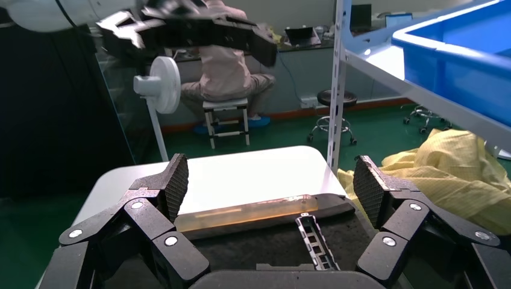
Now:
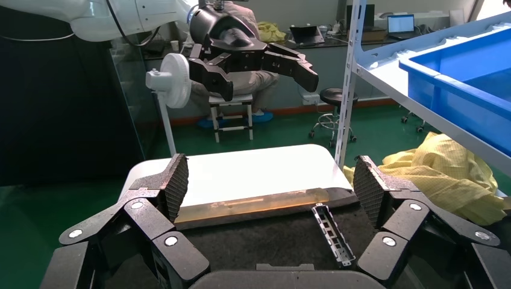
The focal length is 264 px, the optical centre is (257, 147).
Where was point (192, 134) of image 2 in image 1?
[187, 141]
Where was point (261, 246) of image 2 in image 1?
[233, 267]
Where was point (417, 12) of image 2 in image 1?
[415, 11]
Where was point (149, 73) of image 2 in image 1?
[136, 78]
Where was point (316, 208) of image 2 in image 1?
[300, 218]
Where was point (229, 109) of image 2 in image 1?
[225, 114]
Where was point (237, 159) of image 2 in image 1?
[218, 164]
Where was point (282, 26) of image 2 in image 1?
[278, 29]
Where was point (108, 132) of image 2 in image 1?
[97, 140]
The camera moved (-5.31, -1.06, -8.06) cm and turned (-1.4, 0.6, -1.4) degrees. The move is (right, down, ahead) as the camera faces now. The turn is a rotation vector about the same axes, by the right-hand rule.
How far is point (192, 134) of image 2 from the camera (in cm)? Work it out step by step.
Same point in image 1: (187, 141)
Lens distortion: small
Corrected for the turn = (187, 141) rotated by (1.4, -0.6, 1.4) degrees = (184, 133)
Parallax in x = 184 - 192 = -8 px, too small to triangulate
Estimated depth ≈ 254.5 cm
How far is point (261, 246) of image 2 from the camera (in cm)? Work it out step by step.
Same point in image 1: (233, 267)
Lens distortion: small
Corrected for the turn = (233, 267) rotated by (1.4, -0.6, 1.4) degrees = (228, 259)
Parallax in x = 228 - 261 = -33 px
Pixels from centre = 228 - 257 = -29 px
Depth = (focal length × move right - pixels from centre × move ahead) / parallax = (264 × (-5.31) - (-29) × (-8.06)) / (-33) = (-1401.84 - 233.74) / (-33) = -1635.58 / (-33) = 49.6 cm
